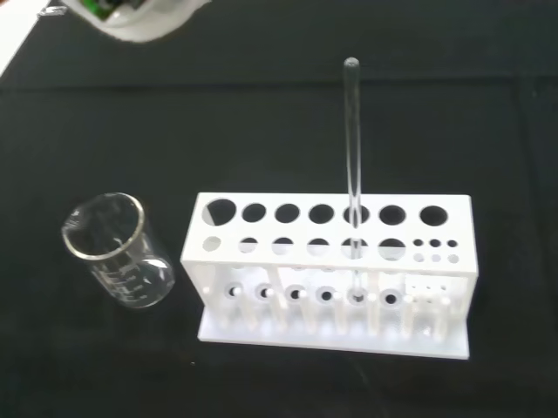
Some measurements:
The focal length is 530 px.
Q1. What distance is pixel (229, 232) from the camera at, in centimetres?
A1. about 43.7 centimetres

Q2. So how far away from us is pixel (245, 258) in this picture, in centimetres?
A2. about 41.9 centimetres

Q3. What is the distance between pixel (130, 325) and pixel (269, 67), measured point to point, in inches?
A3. about 14.9 inches

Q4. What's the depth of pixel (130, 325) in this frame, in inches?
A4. about 19.6 inches

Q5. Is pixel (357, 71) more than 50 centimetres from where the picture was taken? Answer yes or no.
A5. no

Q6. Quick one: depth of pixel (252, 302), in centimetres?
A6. about 49.0 centimetres

